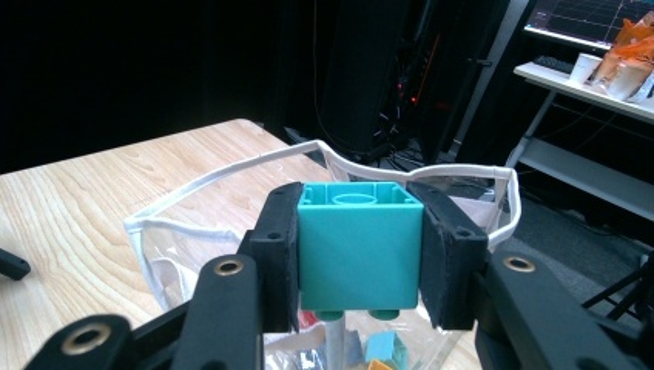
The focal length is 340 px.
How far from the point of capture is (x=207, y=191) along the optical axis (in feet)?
1.669

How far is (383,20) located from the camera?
55.99 inches

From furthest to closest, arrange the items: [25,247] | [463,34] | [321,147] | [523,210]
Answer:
[523,210] → [463,34] → [25,247] → [321,147]

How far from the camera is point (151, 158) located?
55.5 centimetres

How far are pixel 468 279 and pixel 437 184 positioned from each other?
24.5 centimetres

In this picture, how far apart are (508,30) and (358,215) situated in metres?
2.041

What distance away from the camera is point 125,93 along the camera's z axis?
1281 mm

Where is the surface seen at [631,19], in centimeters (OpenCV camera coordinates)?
(128.4, -69.9, 140.9)

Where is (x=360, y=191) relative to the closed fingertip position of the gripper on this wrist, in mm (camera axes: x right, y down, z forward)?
(3, -4, 6)

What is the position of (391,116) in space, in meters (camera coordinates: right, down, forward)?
(0.385, -0.410, 2.002)

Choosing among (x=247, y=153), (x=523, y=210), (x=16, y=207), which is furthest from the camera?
(x=523, y=210)

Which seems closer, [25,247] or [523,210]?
[25,247]

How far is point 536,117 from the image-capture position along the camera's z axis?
1.616 m

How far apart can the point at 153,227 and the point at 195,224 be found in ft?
0.659

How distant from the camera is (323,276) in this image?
0.291ft

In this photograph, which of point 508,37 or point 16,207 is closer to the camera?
point 16,207

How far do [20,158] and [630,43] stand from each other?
2.141 meters

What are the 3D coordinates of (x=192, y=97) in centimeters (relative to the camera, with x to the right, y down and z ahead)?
(-60.3, -39.2, 150.1)

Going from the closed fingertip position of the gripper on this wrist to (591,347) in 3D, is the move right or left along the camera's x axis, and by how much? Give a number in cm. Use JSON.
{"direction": "right", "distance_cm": 2.9}

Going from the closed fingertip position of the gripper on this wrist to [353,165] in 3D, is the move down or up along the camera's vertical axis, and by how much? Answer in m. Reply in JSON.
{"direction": "up", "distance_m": 0.023}

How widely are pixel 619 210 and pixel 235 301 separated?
236.3 centimetres

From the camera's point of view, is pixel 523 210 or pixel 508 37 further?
pixel 523 210

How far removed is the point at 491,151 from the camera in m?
2.006

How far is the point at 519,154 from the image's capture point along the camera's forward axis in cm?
173.0

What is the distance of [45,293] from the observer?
1.100 ft

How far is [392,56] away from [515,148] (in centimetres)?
82.5

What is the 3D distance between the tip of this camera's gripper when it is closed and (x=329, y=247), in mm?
28
